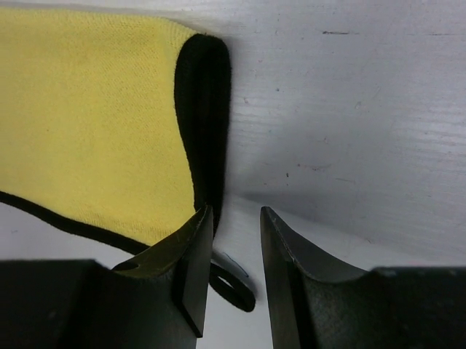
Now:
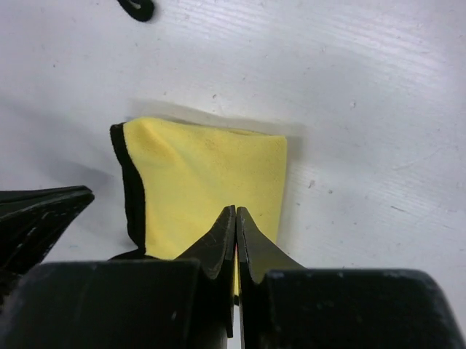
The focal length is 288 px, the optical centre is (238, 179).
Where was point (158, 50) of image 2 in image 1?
out of view
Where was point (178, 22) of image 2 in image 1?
out of view
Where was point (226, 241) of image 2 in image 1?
on the gripper
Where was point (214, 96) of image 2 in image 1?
out of view
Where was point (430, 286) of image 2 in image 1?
on the gripper
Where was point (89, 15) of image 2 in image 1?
out of view
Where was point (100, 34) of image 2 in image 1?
out of view
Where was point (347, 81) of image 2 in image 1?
out of view
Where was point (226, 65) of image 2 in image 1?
out of view
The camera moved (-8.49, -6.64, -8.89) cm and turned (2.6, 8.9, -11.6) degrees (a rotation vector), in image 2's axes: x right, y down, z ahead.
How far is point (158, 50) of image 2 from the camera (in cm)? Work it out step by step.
In image 1: out of view, so can't triangulate
Depth: about 22.4 cm
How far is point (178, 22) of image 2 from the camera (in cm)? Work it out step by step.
In image 1: out of view, so can't triangulate
Depth: about 21.1 cm
